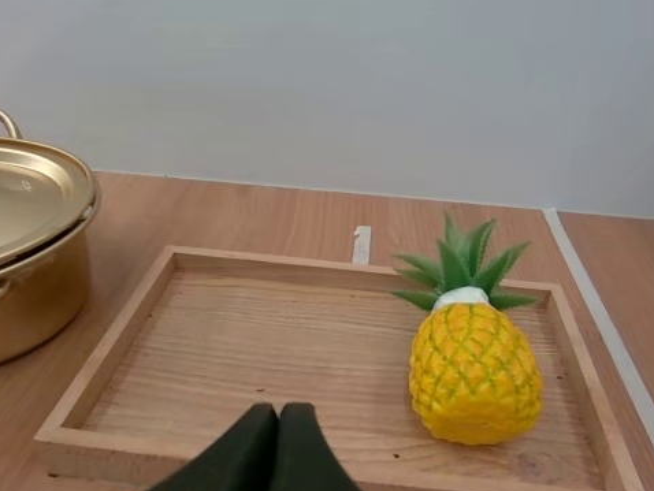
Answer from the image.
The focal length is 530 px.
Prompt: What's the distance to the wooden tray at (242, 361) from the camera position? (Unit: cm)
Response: Approx. 29.2 centimeters

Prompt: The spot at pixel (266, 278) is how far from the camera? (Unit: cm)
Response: Approx. 35.4 centimeters

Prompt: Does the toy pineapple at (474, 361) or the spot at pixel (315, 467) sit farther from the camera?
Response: The toy pineapple at (474, 361)

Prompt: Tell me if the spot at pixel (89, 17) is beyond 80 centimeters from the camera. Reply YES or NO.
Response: NO

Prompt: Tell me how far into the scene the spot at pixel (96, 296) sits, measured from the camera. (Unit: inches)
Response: Approx. 13.8 inches

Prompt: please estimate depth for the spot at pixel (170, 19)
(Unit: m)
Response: Approx. 0.431 meters

